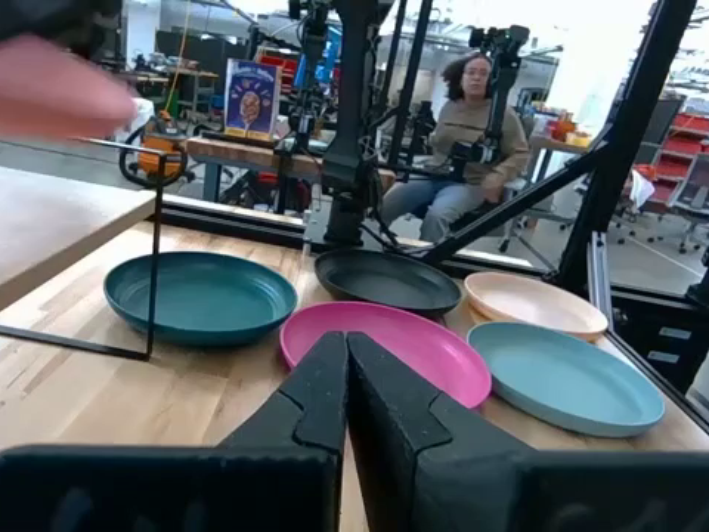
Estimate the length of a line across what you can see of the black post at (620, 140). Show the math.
Real size ≈ 5.2 cm
Endpoints: (604, 134), (637, 147)
Size in the image = √((637 - 604)² + (147 - 134)²) = 35 px
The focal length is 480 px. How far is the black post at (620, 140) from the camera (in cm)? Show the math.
Depth = focal length · real size / size in the image = 480 · 5.2 / 35 = 71.3 cm
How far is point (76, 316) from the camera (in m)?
0.471
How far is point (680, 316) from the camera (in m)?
0.759
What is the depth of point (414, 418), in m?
0.066
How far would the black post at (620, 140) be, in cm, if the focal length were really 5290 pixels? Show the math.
Depth = focal length · real size / size in the image = 5290 · 5.2 / 35 = 785.9 cm
